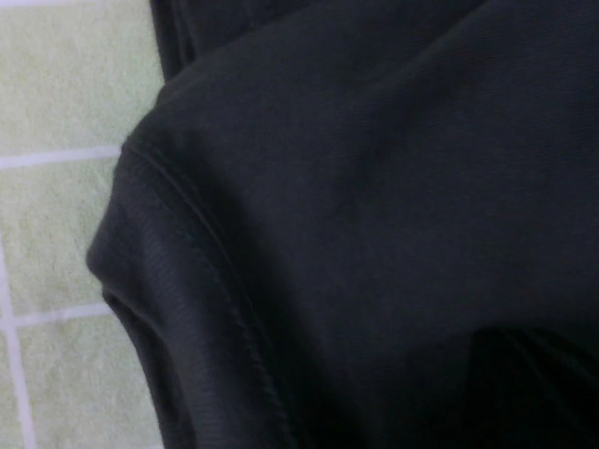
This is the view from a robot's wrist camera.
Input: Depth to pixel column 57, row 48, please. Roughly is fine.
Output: I'd say 14 centimeters.
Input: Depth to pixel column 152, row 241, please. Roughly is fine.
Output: I'd say 11 centimeters.
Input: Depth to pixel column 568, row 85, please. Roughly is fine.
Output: I'd say 12 centimeters.
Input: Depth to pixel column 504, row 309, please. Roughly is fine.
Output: I'd say 12 centimeters.
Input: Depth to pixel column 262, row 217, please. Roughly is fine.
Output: I'd say 12 centimeters.
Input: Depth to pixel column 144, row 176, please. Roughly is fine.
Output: I'd say 11 centimeters.
